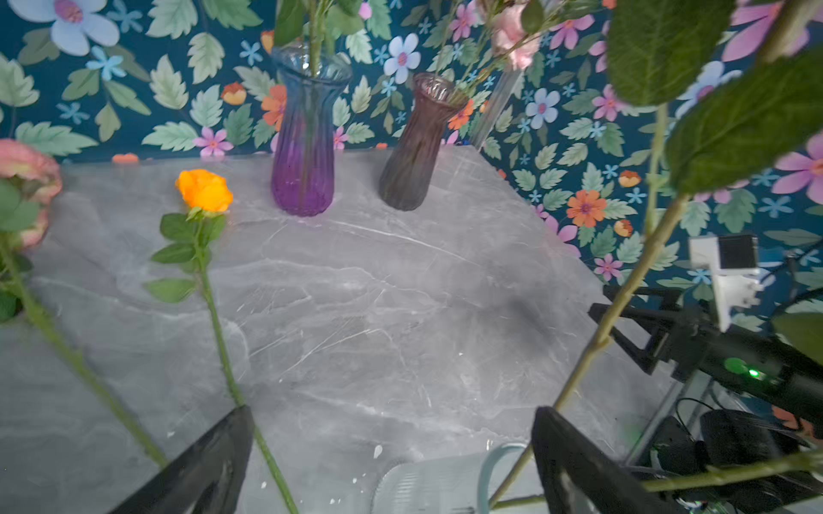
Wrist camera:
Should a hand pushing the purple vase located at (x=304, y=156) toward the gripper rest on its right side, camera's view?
no
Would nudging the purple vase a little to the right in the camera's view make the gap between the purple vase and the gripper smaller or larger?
smaller
